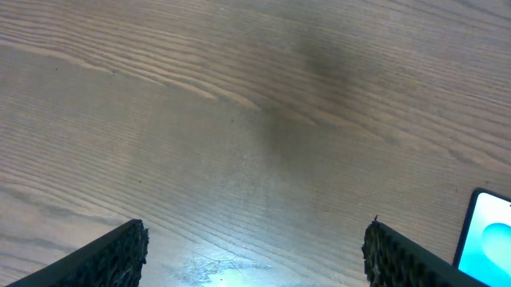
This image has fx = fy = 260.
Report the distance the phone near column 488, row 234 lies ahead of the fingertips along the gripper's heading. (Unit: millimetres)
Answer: 146
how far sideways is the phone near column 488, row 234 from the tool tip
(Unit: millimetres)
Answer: right by 262
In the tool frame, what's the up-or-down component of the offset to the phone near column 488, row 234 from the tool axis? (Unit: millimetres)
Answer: down by 149
